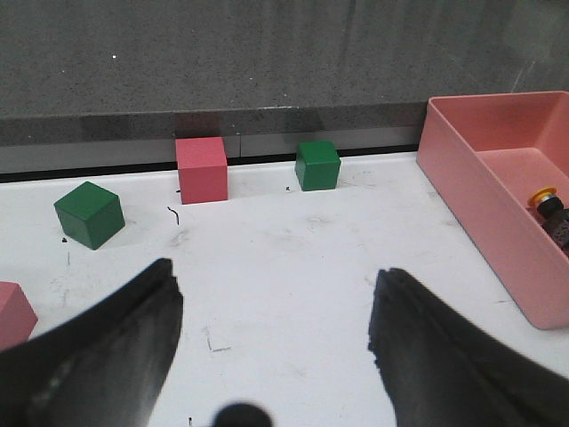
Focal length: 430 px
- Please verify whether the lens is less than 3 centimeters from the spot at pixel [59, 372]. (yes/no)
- no
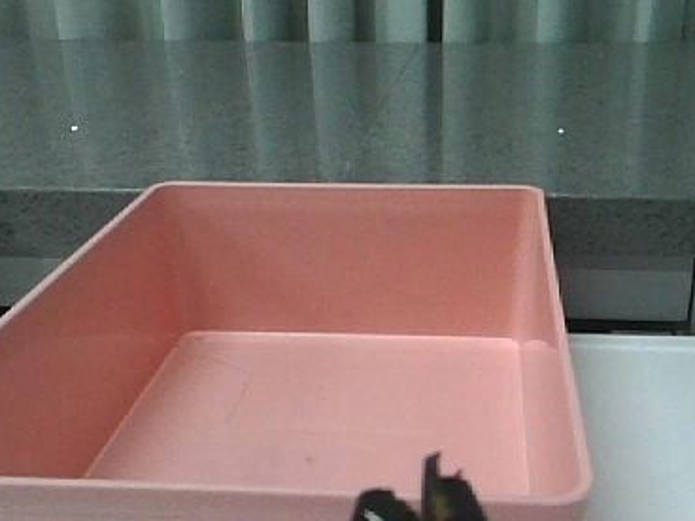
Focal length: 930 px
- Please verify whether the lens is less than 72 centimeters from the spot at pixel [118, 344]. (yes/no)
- yes
